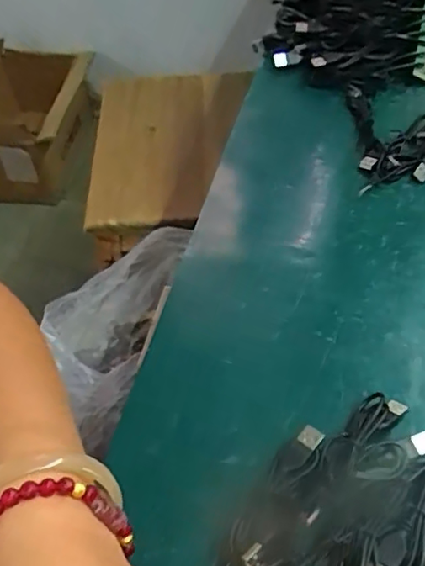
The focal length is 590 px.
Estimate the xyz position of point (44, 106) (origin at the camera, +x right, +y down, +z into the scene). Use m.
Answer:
(-0.467, -0.493, 1.746)

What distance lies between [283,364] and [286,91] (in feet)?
1.111

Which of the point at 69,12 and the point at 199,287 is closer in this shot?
the point at 199,287

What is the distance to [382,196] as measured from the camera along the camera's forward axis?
19.30 inches

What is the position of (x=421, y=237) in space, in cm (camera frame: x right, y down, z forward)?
(16.6, -3.6, 45.8)

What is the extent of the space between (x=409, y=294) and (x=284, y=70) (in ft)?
1.025

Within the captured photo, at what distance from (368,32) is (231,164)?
0.209m

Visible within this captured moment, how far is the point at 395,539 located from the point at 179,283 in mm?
238

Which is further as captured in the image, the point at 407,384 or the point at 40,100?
the point at 40,100

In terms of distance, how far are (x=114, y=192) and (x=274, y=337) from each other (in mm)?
498

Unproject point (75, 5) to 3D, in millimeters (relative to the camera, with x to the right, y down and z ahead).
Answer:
(-330, -677, 1527)

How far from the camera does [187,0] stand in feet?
4.305

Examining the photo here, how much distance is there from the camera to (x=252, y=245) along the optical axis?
0.464m

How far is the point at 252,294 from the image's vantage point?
433mm

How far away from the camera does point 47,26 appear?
1602mm

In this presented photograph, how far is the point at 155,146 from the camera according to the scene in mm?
898

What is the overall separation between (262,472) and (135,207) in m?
0.541

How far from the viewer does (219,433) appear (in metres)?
0.356

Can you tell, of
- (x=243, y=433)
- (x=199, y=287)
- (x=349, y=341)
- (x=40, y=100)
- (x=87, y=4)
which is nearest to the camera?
(x=243, y=433)

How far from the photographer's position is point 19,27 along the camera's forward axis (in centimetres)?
163.4

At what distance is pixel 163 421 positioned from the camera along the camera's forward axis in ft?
1.202

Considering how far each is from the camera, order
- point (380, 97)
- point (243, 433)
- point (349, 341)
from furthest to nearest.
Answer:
point (380, 97) → point (349, 341) → point (243, 433)
